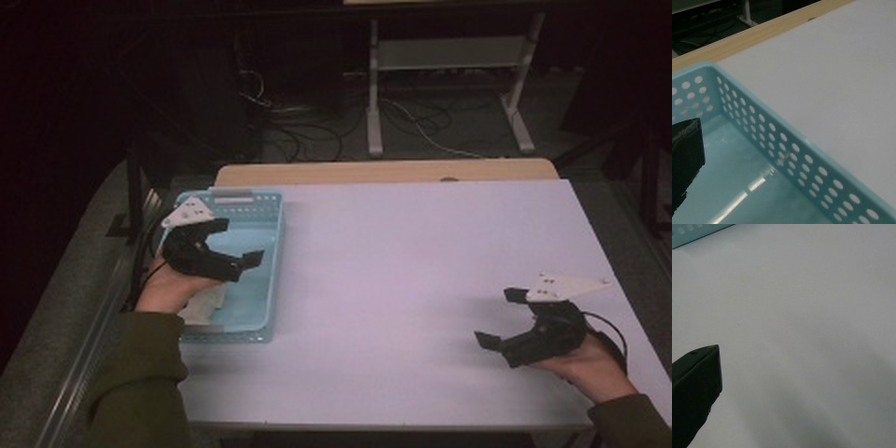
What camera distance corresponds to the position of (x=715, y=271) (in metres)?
0.282

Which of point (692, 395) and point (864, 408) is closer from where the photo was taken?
point (692, 395)

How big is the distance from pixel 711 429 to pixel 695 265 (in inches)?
9.13

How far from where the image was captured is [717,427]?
6.16 inches

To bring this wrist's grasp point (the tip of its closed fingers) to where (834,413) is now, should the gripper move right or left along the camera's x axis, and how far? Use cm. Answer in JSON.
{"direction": "right", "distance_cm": 2.1}

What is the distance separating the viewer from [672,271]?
29.7 cm

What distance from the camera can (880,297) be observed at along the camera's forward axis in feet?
0.703

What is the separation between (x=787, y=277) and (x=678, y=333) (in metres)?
0.138

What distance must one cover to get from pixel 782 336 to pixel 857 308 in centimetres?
8.4

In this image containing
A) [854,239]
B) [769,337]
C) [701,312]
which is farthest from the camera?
[854,239]

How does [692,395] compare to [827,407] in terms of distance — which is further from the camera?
[827,407]

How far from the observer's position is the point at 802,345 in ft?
0.625

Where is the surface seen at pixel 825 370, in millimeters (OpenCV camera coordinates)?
(36, 29, 172)

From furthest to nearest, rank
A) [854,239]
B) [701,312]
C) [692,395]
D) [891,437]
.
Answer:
[854,239], [701,312], [891,437], [692,395]

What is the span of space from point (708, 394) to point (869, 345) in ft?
0.483

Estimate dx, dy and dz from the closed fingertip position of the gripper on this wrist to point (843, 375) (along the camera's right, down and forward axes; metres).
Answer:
(0.032, 0.027, 0.056)

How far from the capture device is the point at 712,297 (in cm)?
24.9

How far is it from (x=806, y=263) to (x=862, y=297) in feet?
0.301

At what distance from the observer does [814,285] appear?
24.0cm

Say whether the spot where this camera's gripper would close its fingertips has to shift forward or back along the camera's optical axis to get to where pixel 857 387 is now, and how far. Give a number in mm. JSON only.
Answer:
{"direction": "forward", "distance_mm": 47}

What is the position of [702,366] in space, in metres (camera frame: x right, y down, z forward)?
(-0.030, 0.011, 0.077)

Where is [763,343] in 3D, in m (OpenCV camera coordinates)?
(-0.019, 0.008, 0.198)

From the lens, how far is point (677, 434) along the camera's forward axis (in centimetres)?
6.5

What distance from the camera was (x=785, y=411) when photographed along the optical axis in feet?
0.512

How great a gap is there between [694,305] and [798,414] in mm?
175

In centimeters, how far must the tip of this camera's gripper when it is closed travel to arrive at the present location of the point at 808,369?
6.8

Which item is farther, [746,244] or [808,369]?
[746,244]
